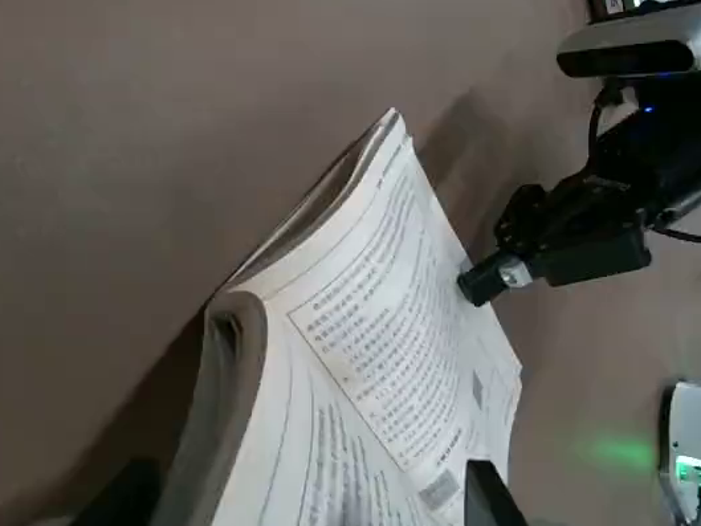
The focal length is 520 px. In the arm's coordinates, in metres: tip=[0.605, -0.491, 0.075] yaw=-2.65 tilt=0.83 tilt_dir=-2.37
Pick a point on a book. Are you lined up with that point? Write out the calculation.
Book: at (355, 382)
Spot straight below the gripper: (301, 462)
Gap right in the image: about 0.071 m
Gap up in the image: about 0.019 m
Image right, in the arm's axes = (cos(yaw), sin(yaw)) = (cos(-2.65), sin(-2.65)) = (-0.882, -0.472)
Image up, in the arm's axes = (-sin(yaw), cos(yaw)) = (0.472, -0.882)
Move = gap right * image right + gap up * image up = 0.071 * (-0.882, -0.472) + 0.019 * (0.472, -0.882) = (-0.054, -0.050) m
Goal = tip + move = (0.605, -0.491) + (-0.054, -0.050) = (0.551, -0.541) m
Length of the move = sqrt((-0.054)^2 + (-0.050)^2) = 0.074 m
Lined up (within 0.02 m)? 0.074 >= 0.02, so no
